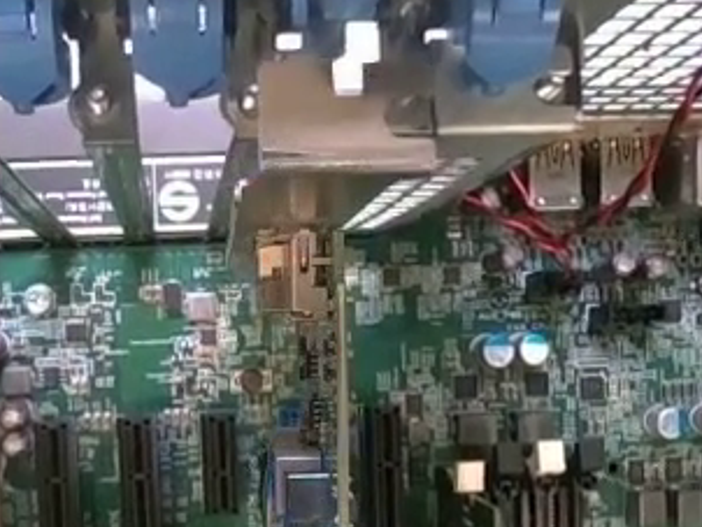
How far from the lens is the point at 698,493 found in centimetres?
24.2

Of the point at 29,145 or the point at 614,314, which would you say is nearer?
the point at 29,145

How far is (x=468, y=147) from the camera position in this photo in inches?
5.50

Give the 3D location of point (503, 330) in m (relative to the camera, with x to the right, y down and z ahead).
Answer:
(0.038, 0.018, 0.242)

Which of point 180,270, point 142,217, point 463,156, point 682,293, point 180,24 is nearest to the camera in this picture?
point 180,24

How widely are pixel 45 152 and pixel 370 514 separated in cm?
13.2

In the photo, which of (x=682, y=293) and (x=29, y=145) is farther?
(x=682, y=293)

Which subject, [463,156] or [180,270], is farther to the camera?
[180,270]

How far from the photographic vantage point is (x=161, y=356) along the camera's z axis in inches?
8.85

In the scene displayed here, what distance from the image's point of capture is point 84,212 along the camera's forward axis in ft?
0.60

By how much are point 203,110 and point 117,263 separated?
0.11m

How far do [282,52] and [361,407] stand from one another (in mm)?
124

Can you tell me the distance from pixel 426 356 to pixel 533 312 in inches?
1.19

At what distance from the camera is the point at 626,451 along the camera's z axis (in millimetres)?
246

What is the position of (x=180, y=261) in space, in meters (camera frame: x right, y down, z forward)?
(-0.043, -0.001, 0.228)

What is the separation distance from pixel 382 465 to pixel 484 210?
0.07 metres

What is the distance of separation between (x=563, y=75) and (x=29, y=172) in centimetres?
8.0

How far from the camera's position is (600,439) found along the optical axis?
22.6 centimetres

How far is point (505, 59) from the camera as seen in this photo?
0.398 ft

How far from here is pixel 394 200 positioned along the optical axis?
0.592ft

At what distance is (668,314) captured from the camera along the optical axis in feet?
0.82

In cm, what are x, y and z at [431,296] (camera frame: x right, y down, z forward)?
(2.0, 0.9, 23.9)

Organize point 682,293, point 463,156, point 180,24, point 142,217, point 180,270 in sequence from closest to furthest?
1. point 180,24
2. point 463,156
3. point 142,217
4. point 180,270
5. point 682,293
